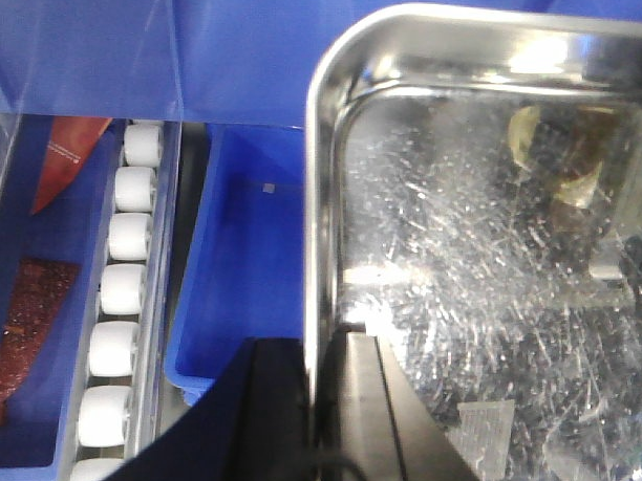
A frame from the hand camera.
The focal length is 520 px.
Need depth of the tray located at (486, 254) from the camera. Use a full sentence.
Looking through the camera, the tray located at (486, 254) is about 14.7 centimeters away.
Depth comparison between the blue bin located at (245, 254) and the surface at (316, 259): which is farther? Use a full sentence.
Comparing the surface at (316, 259) and the blue bin located at (245, 254), the more distant object is the blue bin located at (245, 254).
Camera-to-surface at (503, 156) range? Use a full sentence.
Looking through the camera, the surface at (503, 156) is about 15.3 centimeters away.
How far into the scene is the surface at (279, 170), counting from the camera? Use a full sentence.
From the viewpoint of this photo, the surface at (279, 170) is 83.2 centimeters away.
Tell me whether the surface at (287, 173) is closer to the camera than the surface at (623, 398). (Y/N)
N
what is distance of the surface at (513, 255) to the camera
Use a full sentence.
The z-distance from the camera to the surface at (513, 255) is 14.8 centimeters.
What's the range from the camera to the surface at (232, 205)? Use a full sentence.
The estimated depth of the surface at (232, 205) from the camera is 81.7 centimeters.
